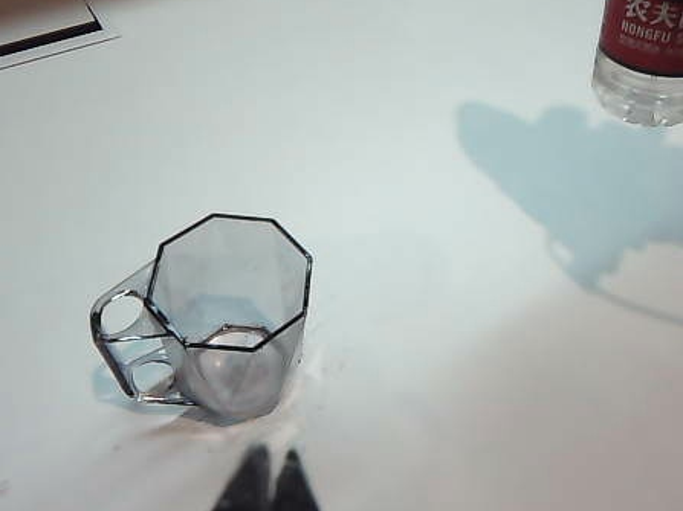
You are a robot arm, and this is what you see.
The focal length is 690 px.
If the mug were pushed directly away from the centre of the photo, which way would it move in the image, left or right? left
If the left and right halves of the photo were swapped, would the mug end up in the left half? no
